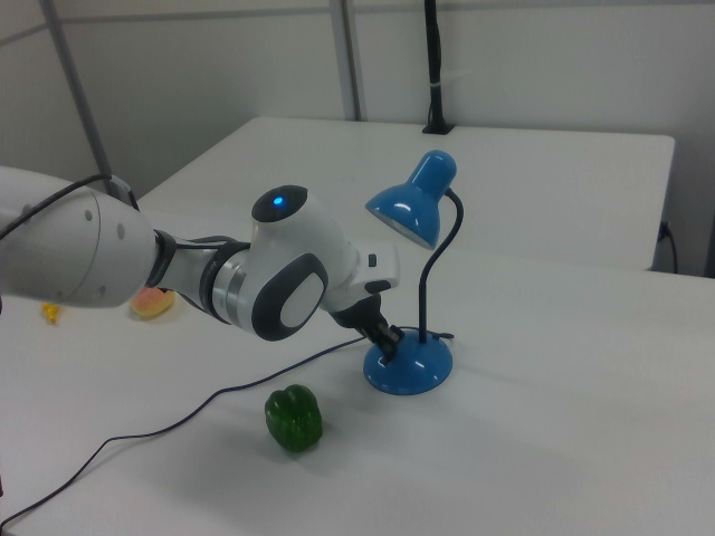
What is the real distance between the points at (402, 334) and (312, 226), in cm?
24.1
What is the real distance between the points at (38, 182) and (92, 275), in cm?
8.7
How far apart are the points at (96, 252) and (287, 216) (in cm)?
23.8
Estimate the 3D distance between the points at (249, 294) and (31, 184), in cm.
27.4
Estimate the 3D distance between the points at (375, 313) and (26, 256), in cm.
48.6
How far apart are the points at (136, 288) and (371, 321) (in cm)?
37.7
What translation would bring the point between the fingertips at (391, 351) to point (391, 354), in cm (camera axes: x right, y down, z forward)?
-0.1, 0.3, -2.0
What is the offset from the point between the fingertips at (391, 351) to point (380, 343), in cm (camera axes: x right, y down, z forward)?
-1.9, -1.8, -5.2
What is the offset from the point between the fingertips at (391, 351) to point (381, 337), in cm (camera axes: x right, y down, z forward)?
-1.7, -2.6, -5.6
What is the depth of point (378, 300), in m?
0.922
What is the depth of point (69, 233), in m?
0.556
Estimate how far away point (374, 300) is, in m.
0.915
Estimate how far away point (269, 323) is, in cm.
76.5
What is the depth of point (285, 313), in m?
0.767
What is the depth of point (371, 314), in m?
0.916
